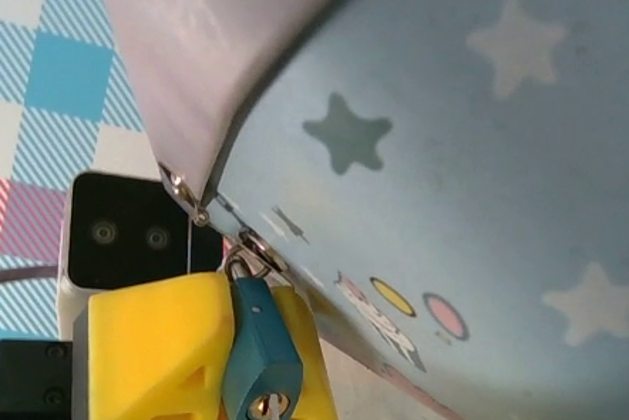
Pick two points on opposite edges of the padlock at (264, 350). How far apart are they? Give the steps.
Physical size ≈ 1.3 cm
Edges: (231, 350), (296, 350)
Size in the image = 296 - 231 = 65 px
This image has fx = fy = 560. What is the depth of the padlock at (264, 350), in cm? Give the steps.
Distance = focal length · physical size / size in the image = 560 · 1.3 / 65 = 11.2 cm
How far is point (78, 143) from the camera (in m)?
0.654
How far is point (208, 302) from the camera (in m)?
0.113
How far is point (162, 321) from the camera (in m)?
0.115
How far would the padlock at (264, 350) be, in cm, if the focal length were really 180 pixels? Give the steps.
Distance = focal length · physical size / size in the image = 180 · 1.3 / 65 = 3.6 cm
